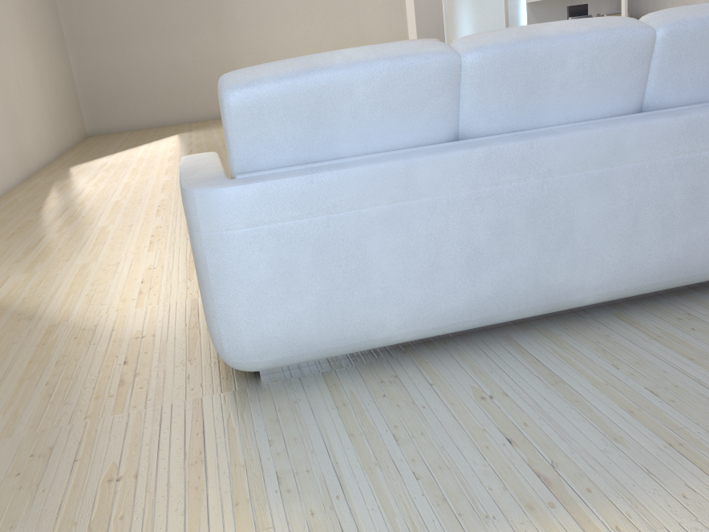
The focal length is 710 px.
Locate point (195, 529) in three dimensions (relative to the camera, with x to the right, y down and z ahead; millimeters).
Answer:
(-313, 517, 1392)

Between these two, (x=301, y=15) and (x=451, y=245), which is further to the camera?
(x=301, y=15)

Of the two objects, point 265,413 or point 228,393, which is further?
point 228,393

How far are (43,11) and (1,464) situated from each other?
9.41 meters

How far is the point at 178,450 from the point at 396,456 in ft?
1.74

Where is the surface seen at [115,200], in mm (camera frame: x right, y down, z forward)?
(-1760, -483, 5234)

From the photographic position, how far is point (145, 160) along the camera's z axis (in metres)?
7.41

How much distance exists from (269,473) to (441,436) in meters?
0.39

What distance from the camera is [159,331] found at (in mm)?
2478

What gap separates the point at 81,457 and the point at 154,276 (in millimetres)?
1521

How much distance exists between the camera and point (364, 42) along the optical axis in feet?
39.2

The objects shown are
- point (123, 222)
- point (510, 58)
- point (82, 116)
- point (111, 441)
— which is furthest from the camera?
point (82, 116)

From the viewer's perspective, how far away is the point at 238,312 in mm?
1857

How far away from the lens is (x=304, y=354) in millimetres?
1938

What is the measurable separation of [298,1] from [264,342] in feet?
35.0

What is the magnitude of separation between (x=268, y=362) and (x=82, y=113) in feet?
34.5

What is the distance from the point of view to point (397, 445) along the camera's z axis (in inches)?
62.7

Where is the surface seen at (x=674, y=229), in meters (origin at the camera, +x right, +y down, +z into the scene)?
(0.93, -0.11, 2.07)

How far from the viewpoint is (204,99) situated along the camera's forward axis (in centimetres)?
1163

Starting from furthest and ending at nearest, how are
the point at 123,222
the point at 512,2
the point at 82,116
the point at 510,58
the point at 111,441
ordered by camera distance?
the point at 82,116 → the point at 512,2 → the point at 123,222 → the point at 510,58 → the point at 111,441

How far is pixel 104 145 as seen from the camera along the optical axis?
9.55 meters

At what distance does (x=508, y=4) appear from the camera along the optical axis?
6.60 meters

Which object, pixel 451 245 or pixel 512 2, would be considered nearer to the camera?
pixel 451 245
